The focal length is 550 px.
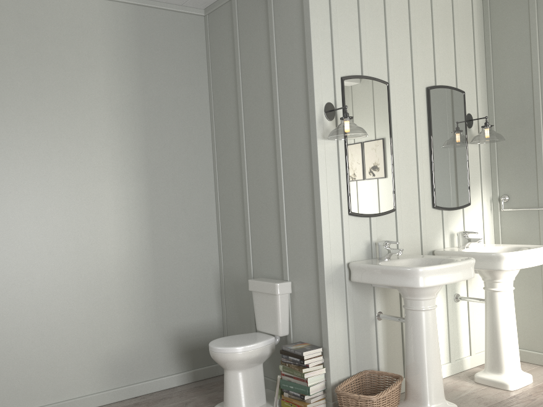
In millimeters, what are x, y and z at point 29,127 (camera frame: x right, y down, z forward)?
(-1515, -477, 3354)

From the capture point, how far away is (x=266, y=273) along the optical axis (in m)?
3.69

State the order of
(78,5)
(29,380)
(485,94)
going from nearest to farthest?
(29,380)
(78,5)
(485,94)

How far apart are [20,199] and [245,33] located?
184cm

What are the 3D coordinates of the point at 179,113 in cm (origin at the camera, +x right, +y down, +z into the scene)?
(-67, -66, 400)

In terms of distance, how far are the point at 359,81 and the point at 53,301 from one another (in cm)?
237

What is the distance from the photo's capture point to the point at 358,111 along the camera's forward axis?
3.42 metres

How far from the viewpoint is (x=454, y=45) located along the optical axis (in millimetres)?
4061

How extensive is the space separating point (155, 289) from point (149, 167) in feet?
2.84

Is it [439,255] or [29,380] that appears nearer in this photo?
[29,380]

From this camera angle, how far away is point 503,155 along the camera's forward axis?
13.9 ft

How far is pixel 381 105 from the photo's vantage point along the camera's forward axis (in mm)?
3545

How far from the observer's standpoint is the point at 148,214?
381 cm

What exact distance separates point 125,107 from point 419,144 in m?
2.02

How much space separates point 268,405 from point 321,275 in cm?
91

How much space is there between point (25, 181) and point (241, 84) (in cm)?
157

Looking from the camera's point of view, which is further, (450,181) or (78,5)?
(450,181)

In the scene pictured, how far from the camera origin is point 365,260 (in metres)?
3.38

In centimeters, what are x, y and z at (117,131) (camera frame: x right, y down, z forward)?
(-106, -49, 370)

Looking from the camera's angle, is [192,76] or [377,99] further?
[192,76]

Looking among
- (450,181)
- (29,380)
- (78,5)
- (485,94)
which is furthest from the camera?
(485,94)

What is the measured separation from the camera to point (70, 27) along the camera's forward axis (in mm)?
3538

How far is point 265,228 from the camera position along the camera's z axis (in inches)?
145
